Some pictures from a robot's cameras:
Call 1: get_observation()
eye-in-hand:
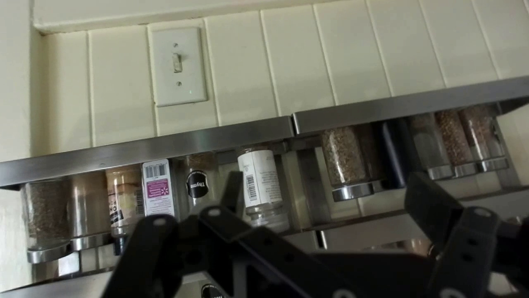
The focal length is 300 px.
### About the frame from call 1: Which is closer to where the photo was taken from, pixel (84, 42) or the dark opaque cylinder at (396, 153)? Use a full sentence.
The nearer to the camera, of pixel (84, 42) and the dark opaque cylinder at (396, 153), is the dark opaque cylinder at (396, 153).

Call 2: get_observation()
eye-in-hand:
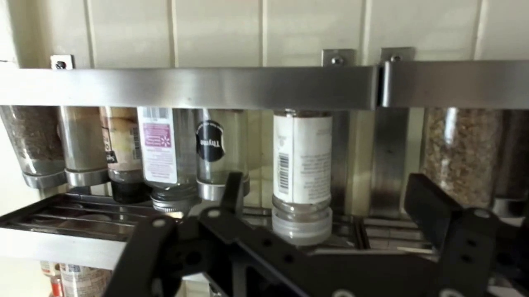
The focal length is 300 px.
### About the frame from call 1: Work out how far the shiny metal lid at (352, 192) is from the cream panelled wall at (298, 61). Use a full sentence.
The real-world distance between the shiny metal lid at (352, 192) and the cream panelled wall at (298, 61) is approximately 21.2 centimeters.

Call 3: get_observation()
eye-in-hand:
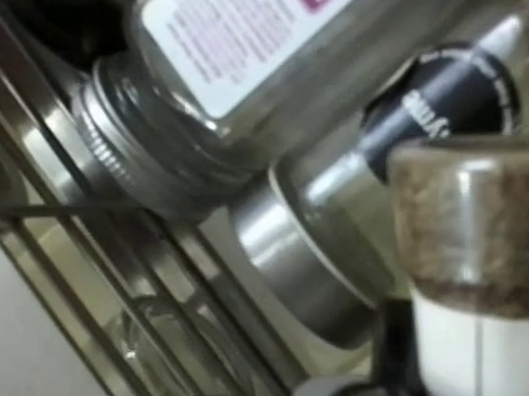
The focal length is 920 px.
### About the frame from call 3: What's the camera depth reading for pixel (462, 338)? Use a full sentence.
From the lens, pixel (462, 338) is about 12.8 centimeters away.

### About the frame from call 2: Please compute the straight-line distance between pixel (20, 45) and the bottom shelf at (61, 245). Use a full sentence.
The estimated distance from the bottom shelf at (61, 245) to pixel (20, 45) is 19.4 centimeters.

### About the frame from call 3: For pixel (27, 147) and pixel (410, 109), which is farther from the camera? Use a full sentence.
Out of pixel (27, 147) and pixel (410, 109), the one further from the camera is pixel (27, 147).

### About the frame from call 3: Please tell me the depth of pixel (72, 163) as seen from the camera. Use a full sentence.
From where the picture was taken, pixel (72, 163) is about 23.3 centimeters away.

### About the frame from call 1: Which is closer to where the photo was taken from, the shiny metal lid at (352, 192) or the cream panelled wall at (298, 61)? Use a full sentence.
Of the shiny metal lid at (352, 192) and the cream panelled wall at (298, 61), the lower depth value goes to the shiny metal lid.

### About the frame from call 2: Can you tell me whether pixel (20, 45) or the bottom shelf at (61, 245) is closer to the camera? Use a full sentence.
In the comparison between pixel (20, 45) and the bottom shelf at (61, 245), the closer to the camera is the bottom shelf at (61, 245).

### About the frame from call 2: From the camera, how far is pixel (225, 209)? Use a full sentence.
The estimated depth of pixel (225, 209) from the camera is 11.9 centimeters.

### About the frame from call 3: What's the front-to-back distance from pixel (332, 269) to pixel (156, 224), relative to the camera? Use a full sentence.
From the camera, pixel (156, 224) is more distant than pixel (332, 269) by 6.5 centimeters.

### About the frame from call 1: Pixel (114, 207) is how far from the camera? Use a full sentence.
The camera is separated from pixel (114, 207) by 34.0 centimeters.

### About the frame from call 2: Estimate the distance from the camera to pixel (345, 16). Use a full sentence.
The picture puts pixel (345, 16) at a depth of 24.2 centimeters.

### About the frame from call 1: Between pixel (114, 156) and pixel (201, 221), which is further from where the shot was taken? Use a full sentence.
Comparing pixel (201, 221) with pixel (114, 156), the object at greater depth is pixel (114, 156).

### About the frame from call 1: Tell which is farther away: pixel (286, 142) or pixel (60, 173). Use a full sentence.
Of pixel (286, 142) and pixel (60, 173), the one sitting further away is pixel (286, 142).

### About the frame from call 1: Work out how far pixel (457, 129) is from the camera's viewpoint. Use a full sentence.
The distance from the camera to pixel (457, 129) is 36.5 centimeters.

